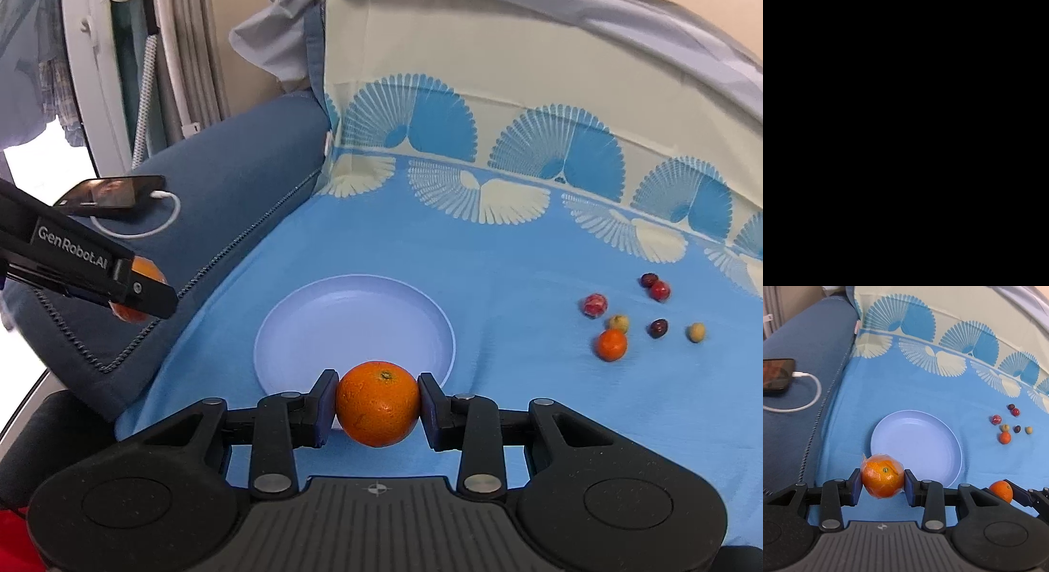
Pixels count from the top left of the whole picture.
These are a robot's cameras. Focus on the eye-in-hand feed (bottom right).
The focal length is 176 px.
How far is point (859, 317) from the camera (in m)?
0.533
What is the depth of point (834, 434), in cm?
36.1
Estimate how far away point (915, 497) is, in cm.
9.4
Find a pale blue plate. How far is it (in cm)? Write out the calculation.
Position in the image: (916, 442)
Edge pixels: (878, 422), (962, 467)
Apparent size = sqrt((962 - 878)**2 + (467 - 422)**2) = 95 px
Real size ~ 20.8 cm
Distance = focal length * real size / apparent size = 176 * 20.8 / 95 = 38.5 cm
